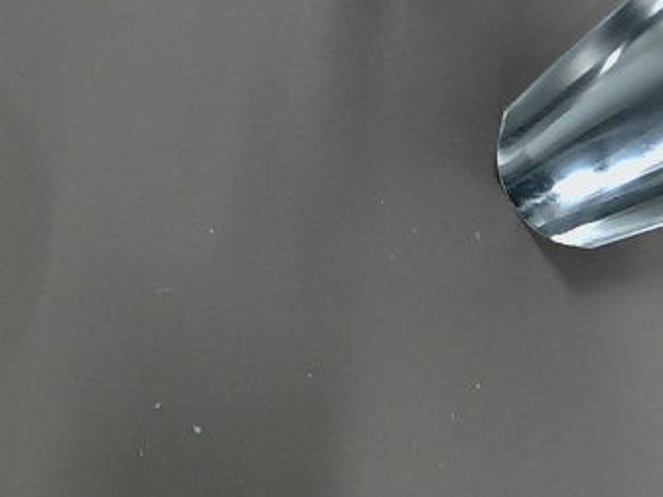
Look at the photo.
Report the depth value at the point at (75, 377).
39.2 centimeters.
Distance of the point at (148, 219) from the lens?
39.9 centimeters.
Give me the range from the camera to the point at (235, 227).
39.7 centimeters.
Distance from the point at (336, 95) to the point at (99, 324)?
14.1 centimeters.
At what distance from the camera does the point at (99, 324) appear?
39.5 centimeters.
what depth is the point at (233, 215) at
39.7 centimeters.
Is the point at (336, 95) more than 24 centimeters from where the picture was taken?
Yes.
